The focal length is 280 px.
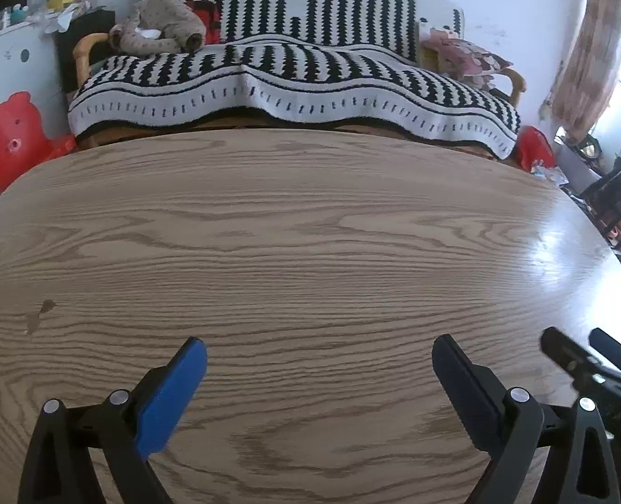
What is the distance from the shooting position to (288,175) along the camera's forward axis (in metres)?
0.299

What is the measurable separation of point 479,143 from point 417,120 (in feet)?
0.974

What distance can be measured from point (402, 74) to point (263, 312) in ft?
2.938

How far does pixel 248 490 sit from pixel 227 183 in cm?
26.9

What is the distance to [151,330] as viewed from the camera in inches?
6.45

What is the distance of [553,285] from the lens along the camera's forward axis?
238 millimetres

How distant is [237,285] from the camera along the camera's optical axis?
19.8cm

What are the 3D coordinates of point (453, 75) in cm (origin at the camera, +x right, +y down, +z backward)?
(61.2, -77.4, -91.5)

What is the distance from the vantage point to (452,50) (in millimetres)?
852

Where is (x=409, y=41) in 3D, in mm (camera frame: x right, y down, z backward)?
(470, -1031, -1011)

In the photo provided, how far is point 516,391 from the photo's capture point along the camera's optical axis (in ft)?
0.196

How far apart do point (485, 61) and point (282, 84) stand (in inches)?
34.87

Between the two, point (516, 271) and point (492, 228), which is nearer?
point (516, 271)

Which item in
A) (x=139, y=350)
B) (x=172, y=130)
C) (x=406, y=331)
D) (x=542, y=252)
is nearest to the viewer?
(x=139, y=350)

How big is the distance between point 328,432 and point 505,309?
192mm

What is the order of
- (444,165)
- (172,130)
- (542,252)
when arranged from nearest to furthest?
1. (542,252)
2. (444,165)
3. (172,130)

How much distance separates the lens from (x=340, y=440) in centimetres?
13.3

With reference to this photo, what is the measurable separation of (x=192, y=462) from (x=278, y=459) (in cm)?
5.0

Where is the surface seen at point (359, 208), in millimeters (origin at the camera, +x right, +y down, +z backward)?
(49, -44, -274)

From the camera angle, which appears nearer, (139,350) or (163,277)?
(139,350)

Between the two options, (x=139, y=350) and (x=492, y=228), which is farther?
(x=492, y=228)

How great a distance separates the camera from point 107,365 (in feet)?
0.458

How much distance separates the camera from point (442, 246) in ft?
0.829
